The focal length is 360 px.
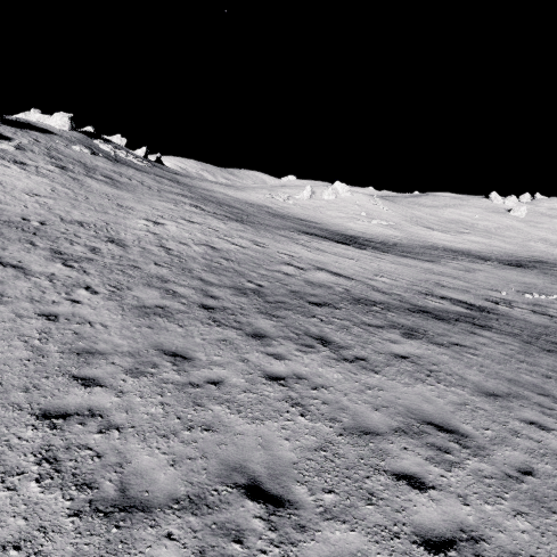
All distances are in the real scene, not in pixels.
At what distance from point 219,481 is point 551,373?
10.6m

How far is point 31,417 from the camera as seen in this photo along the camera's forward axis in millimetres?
5432

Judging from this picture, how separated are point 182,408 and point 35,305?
18.4 feet

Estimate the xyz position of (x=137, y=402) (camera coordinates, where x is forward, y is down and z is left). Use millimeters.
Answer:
(6198, 2186, 2477)

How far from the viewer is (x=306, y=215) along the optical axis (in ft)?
177

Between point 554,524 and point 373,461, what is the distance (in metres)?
2.61

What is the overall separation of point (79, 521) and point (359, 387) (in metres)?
5.73

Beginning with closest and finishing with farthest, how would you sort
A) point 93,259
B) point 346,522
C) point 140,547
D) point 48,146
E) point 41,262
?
point 140,547 < point 346,522 < point 41,262 < point 93,259 < point 48,146

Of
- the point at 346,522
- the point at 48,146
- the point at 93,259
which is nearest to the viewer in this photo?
the point at 346,522

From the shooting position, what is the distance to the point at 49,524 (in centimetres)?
387

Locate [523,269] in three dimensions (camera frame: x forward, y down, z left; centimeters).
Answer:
(3542, -76, -2343)

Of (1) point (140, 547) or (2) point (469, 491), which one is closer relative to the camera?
(1) point (140, 547)

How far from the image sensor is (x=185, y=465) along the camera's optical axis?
5.01 meters

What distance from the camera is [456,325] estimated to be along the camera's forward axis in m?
13.7

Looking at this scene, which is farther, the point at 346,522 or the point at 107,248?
the point at 107,248

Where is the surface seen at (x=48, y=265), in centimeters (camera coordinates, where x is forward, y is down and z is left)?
(1215, -39, 770)

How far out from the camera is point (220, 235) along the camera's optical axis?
2263cm

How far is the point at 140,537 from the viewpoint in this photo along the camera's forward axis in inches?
153

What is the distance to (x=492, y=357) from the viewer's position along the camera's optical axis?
36.5ft

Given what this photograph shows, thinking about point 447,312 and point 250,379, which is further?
point 447,312

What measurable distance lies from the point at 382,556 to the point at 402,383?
474 centimetres

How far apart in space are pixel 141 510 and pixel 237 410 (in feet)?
8.03

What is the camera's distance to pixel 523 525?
495 centimetres
